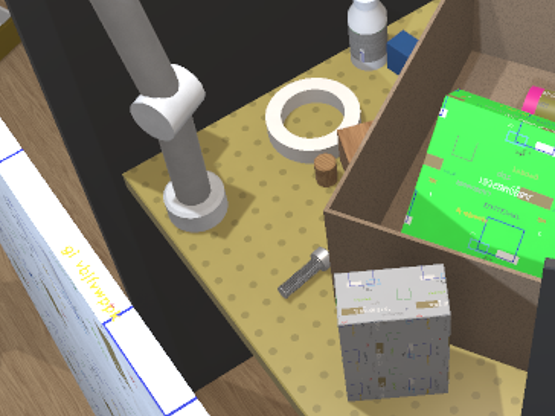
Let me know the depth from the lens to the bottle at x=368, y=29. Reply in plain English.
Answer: About 1.38 m.
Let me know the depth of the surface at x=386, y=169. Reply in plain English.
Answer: About 1.25 m.
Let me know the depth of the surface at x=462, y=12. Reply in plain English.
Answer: About 1.34 m.
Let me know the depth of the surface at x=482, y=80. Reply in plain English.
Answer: About 1.41 m.
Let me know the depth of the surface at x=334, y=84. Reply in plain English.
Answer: About 1.40 m.
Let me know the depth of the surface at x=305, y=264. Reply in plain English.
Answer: About 1.26 m.
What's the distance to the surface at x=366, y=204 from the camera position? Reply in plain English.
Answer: Looks like 1.22 m.
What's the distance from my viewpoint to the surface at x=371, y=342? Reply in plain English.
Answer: The camera is 1.08 m from the surface at x=371, y=342.
